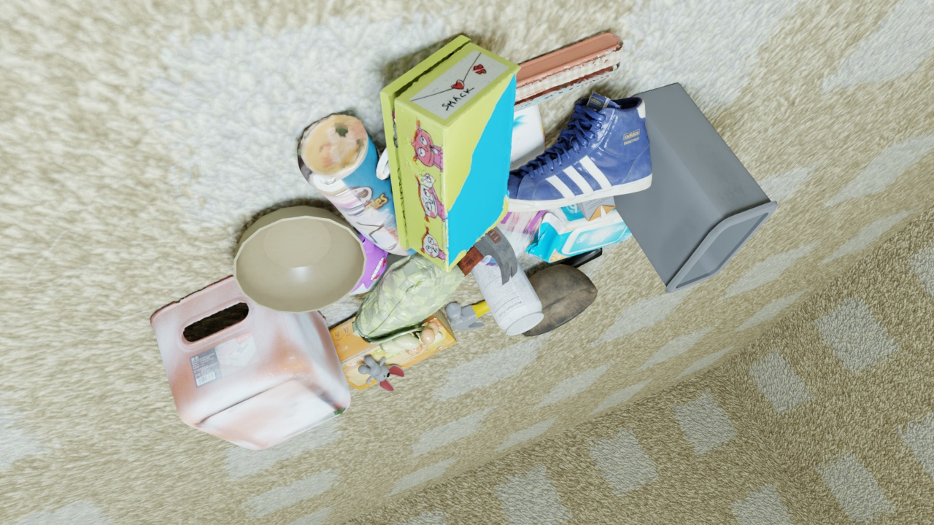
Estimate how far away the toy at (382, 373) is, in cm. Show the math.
Opposite edges: (358, 367), (393, 389)
Physical size: about 6.8 cm
Size in pixels = sqrt((393 - 358)^2 + (389 - 367)^2) = 41 px
Focal length: about 670 px
Distance from the camera = focal length * physical size / size in pixels = 670 * 6.8 / 41 = 111.1 cm
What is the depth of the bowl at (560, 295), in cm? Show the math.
Opposite edges: (532, 287), (596, 288)
Physical size: about 11.8 cm
Size in pixels = sqrt((596 - 532)^2 + (288 - 287)^2) = 64 px
Distance from the camera = focal length * physical size / size in pixels = 670 * 11.8 / 64 = 123.5 cm
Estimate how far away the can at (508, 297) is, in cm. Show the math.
Opposite edges: (482, 262), (520, 334)
Physical size: about 13.4 cm
Size in pixels = sqrt((520 - 482)^2 + (334 - 262)^2) = 81 px
Distance from the camera = focal length * physical size / size in pixels = 670 * 13.4 / 81 = 110.8 cm
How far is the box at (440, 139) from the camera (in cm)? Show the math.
Opposite edges: (461, 36), (443, 268)
Physical size: about 24.4 cm
Size in pixels = sqrt((461 - 443)^2 + (268 - 36)^2) = 233 px
Distance from the camera = focal length * physical size / size in pixels = 670 * 24.4 / 233 = 70.2 cm
